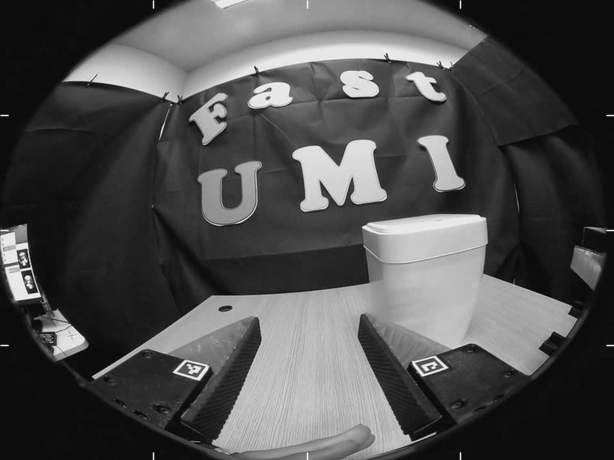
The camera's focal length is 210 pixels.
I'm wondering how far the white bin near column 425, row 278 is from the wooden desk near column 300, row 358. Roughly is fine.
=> Approximately 29 centimetres.
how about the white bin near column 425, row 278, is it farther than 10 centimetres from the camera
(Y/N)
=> Y.
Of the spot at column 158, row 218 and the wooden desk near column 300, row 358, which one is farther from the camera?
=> The spot at column 158, row 218.
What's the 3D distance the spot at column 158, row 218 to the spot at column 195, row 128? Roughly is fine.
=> Approximately 51 centimetres.
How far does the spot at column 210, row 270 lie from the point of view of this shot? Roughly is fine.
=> Approximately 75 centimetres.
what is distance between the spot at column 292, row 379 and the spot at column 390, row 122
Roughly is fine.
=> Approximately 101 centimetres.
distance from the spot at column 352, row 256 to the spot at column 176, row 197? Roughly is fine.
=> Approximately 77 centimetres.
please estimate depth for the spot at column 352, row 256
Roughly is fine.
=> Approximately 70 centimetres.
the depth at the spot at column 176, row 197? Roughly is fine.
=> Approximately 74 centimetres.
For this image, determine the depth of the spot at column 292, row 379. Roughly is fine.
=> Approximately 26 centimetres.
